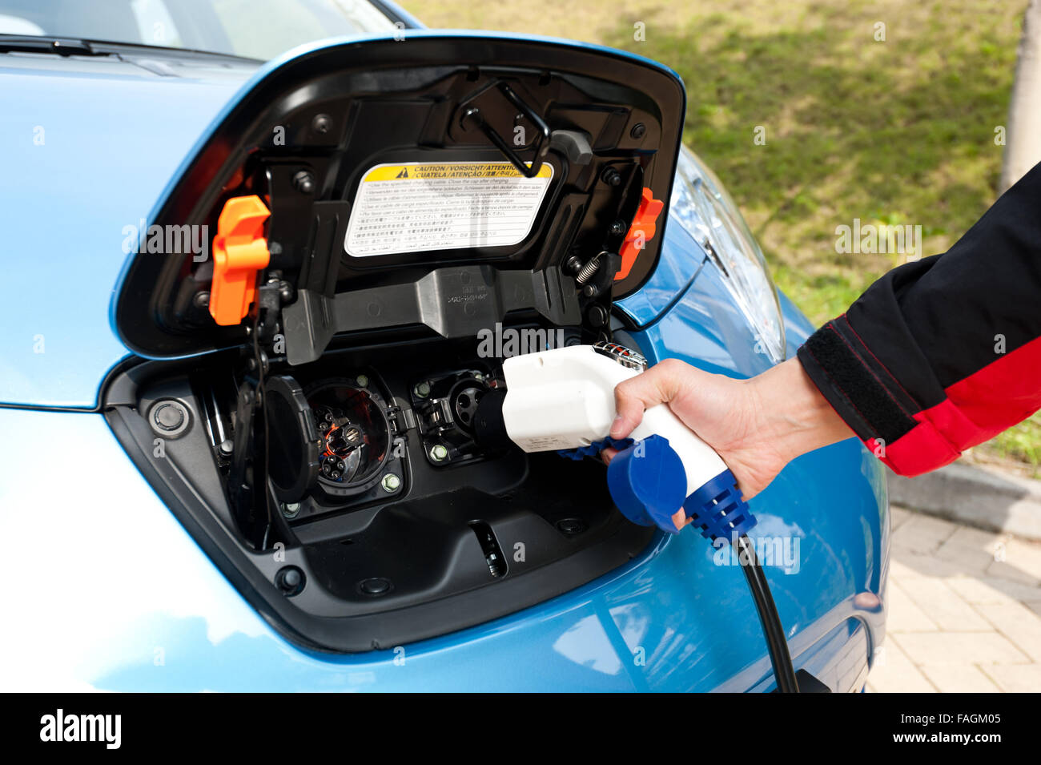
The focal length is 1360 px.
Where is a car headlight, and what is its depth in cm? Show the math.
Location: (728, 249)
Endpoints: (680, 151), (784, 355)
Span in the image = sqrt((784 - 680)**2 + (355 - 151)**2) = 229 px
Real span ~ 18.9 cm
Depth = focal length * real span / span in the image = 1360 * 18.9 / 229 = 112.2 cm
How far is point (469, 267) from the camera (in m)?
0.856
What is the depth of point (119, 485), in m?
0.731
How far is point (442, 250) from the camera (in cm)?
83.3
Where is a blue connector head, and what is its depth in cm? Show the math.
Location: (649, 483)
Endpoints: (638, 441), (662, 530)
Span in the image = sqrt((662 - 638)**2 + (530 - 441)**2) = 92 px
Real span ~ 5.4 cm
Depth = focal length * real span / span in the image = 1360 * 5.4 / 92 = 79.8 cm
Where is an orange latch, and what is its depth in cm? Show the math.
Location: (238, 258)
Endpoints: (226, 325), (250, 195)
Span in the image = sqrt((250 - 226)**2 + (325 - 195)**2) = 132 px
Real span ~ 7.1 cm
Depth = focal length * real span / span in the image = 1360 * 7.1 / 132 = 73.2 cm
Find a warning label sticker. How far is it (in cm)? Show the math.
Location: (444, 206)
Endpoints: (350, 221), (544, 195)
Span in the image = sqrt((544 - 350)**2 + (221 - 195)**2) = 196 px
Real span ~ 11.6 cm
Depth = focal length * real span / span in the image = 1360 * 11.6 / 196 = 80.5 cm
